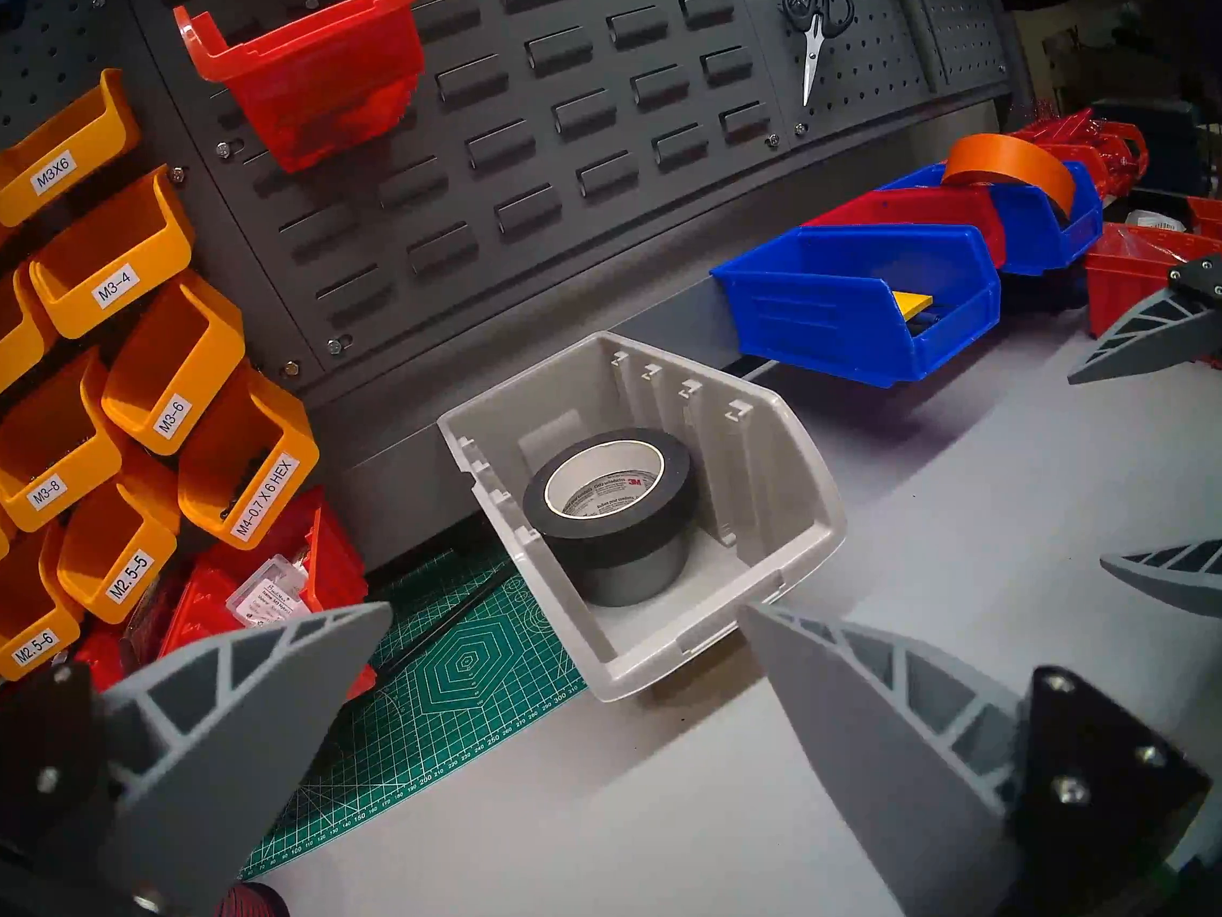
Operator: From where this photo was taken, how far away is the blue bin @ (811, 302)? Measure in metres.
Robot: 0.349 metres
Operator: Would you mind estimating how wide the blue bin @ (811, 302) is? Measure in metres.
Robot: 0.198 metres
